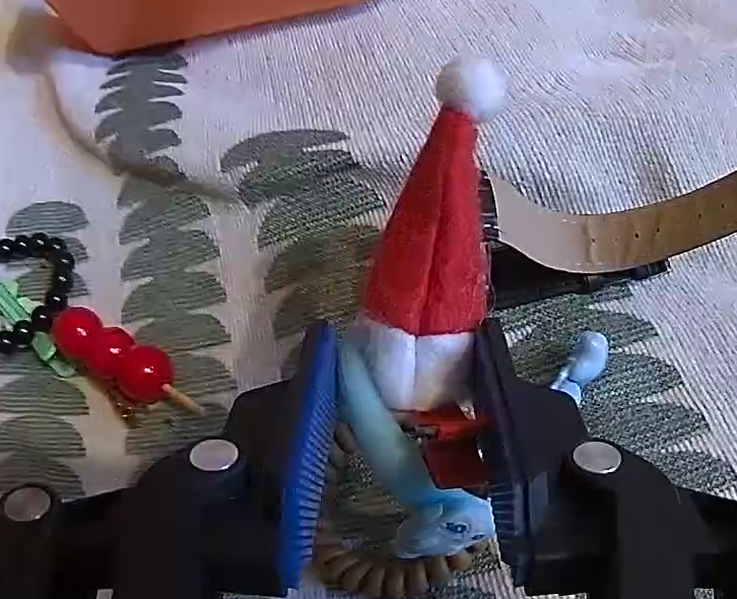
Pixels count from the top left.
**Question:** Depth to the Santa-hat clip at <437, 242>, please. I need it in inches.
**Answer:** 4.4 inches

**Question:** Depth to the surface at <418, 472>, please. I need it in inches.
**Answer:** 4.3 inches

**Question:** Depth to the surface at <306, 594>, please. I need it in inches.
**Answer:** 6.3 inches

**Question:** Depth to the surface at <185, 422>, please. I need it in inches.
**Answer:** 7.7 inches

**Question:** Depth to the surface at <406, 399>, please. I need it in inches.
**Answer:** 4.4 inches

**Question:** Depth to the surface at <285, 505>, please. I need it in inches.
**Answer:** 3.1 inches

